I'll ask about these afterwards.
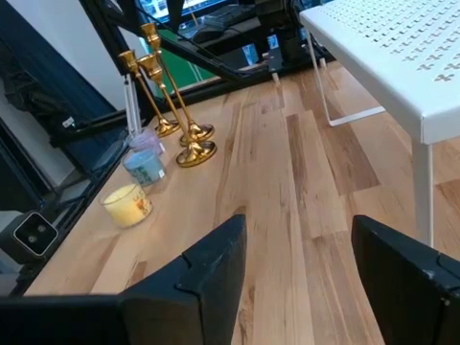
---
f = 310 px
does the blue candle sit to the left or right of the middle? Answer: Left.
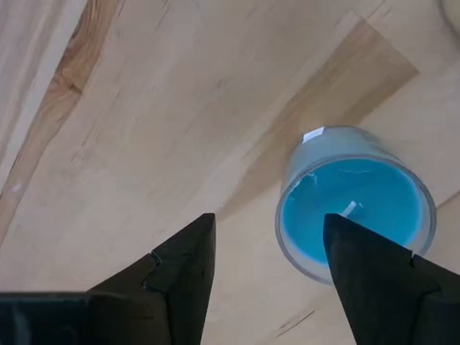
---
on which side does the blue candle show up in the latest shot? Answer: Right.
